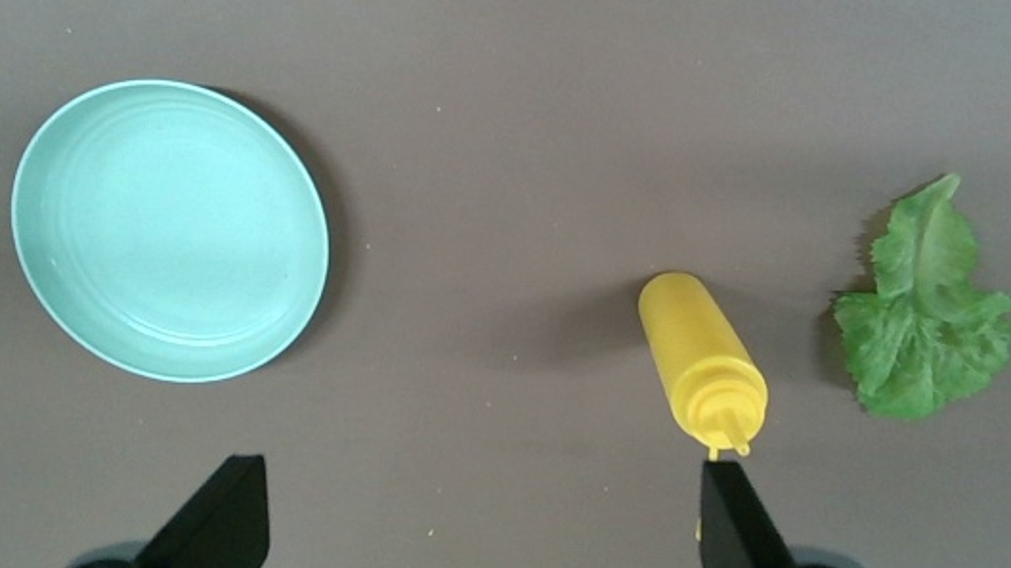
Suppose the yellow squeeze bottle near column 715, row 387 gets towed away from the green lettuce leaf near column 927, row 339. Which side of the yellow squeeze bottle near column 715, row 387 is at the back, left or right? right
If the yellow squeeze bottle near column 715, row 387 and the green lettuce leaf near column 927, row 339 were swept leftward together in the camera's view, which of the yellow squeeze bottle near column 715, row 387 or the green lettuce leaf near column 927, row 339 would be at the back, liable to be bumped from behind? the green lettuce leaf
